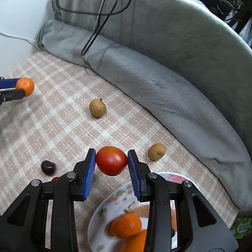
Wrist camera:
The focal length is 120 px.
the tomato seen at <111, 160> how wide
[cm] 3.2 centimetres
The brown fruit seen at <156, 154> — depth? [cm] 16.2 centimetres
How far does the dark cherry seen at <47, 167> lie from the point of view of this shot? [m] 0.148 metres
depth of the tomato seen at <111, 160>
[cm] 10.8 centimetres
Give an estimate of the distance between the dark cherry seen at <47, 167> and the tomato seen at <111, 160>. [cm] 10.4 centimetres
